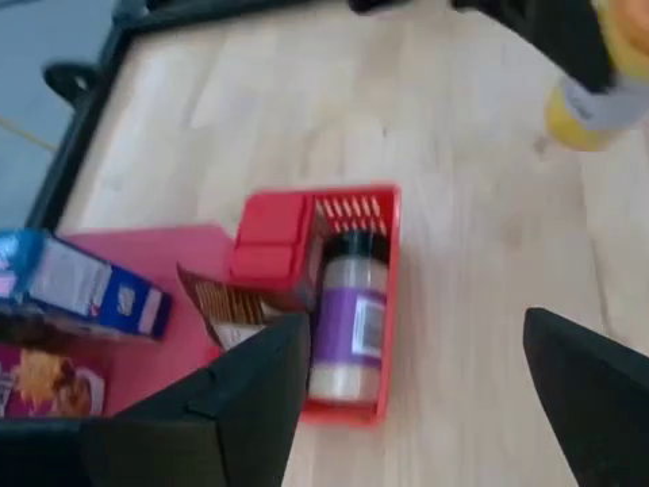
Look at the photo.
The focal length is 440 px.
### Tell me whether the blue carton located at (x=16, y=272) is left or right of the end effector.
Left, no doubt.

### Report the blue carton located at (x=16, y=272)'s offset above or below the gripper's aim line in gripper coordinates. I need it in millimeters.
The up/down offset of the blue carton located at (x=16, y=272) from the tool axis, in the gripper frame, is 44 mm down.

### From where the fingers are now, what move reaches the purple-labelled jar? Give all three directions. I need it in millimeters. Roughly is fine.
It's 26 mm to the left, 86 mm down and 134 mm forward.

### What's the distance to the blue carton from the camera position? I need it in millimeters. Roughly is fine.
Approximately 252 mm.

